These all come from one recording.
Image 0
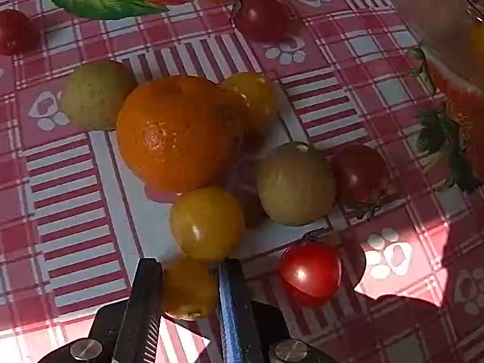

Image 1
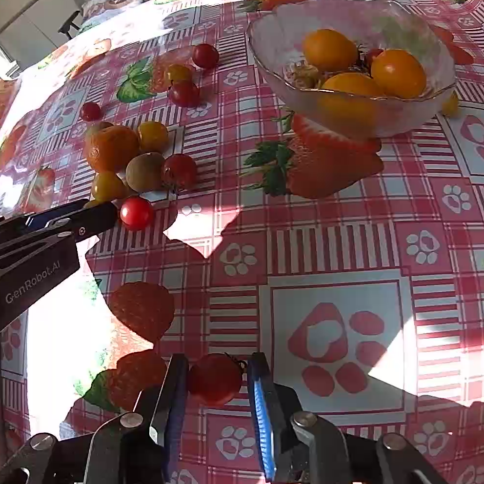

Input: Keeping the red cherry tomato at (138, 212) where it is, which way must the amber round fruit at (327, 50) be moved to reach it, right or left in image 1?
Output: Left.
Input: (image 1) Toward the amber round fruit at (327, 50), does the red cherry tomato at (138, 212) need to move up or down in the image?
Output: Up.
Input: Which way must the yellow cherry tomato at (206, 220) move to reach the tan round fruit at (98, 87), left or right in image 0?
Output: Left.
